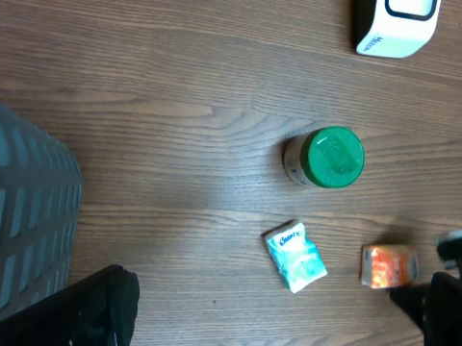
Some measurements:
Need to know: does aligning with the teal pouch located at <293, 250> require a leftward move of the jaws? No.
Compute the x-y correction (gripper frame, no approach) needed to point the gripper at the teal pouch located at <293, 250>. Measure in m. 0.018 m right, 0.171 m down.
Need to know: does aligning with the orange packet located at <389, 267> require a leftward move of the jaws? No.
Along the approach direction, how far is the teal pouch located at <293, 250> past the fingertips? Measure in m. 0.220 m.
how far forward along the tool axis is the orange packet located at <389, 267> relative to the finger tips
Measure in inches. 9.5 in.
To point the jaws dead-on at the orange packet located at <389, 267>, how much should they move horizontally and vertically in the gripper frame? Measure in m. 0.145 m right, 0.217 m down.
